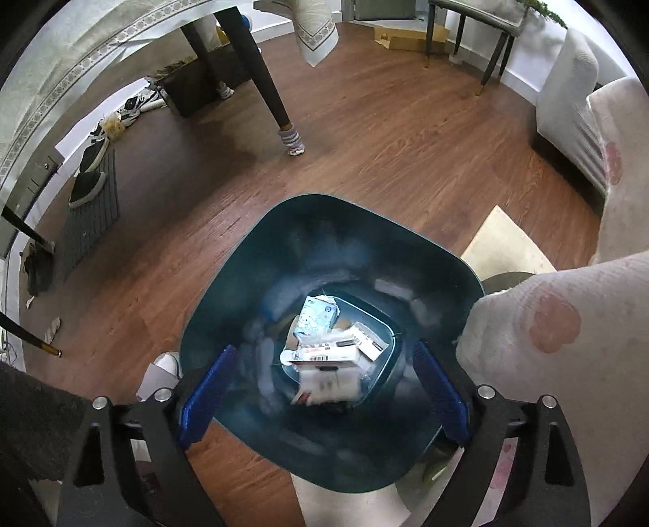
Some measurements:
[request] Could you tell me how far apart the surface at (168, 212) and the surface at (417, 205) really are (cm)? No need to be exact. Just the number.
[reply] 66
[request] Locate the blue-white packet with one point.
[reply] (314, 320)
[request] Do you see a dark teal trash bin anywhere? Return a boolean.
[reply] true
[request] Who's farther from the camera here, the surface at (158, 227) or the surface at (535, 266)?
[reply] surface at (158, 227)
